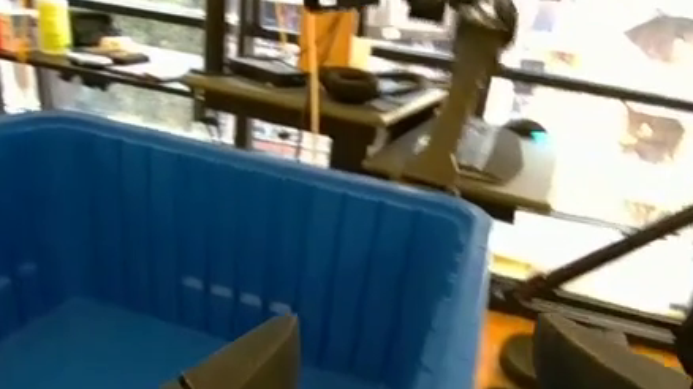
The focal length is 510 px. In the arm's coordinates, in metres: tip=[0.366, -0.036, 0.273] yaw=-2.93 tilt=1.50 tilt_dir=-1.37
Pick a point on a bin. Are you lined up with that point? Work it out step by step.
Bin: at (81, 244)
Going straight down, the gripper lands: below the image
Offset right in the image: about -0.232 m
Offset up in the image: about 0.309 m
Image right, in the arm's axes = (cos(yaw), sin(yaw)) = (cos(-2.93), sin(-2.93)) = (-0.978, -0.210)
Image up, in the arm's axes = (-sin(yaw), cos(yaw)) = (0.210, -0.978)
Move = offset right * image right + offset up * image up = -0.232 * (-0.978, -0.210) + 0.309 * (0.210, -0.978) = (0.292, -0.253) m
New position = tip + move = (0.366, -0.036) + (0.292, -0.253) = (0.658, -0.289) m
Distance to move = sqrt(0.292^2 + (-0.253)^2) = 0.386 m
Lined up (within 0.02 m)? 0.386 >= 0.02, so no
